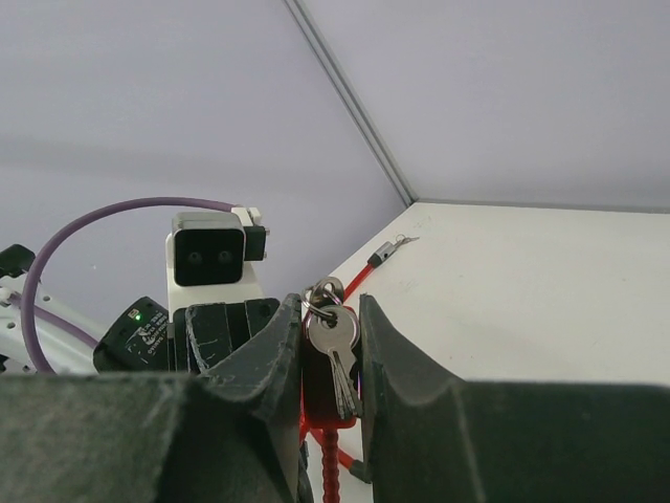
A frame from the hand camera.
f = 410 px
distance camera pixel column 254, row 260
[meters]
0.270 meters

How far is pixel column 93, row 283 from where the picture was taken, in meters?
0.806 meters

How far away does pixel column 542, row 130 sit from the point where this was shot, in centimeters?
59.3 centimeters

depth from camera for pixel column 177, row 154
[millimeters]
831 millimeters

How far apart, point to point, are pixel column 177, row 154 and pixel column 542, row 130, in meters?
0.672 meters

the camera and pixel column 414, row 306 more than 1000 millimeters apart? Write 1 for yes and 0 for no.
0

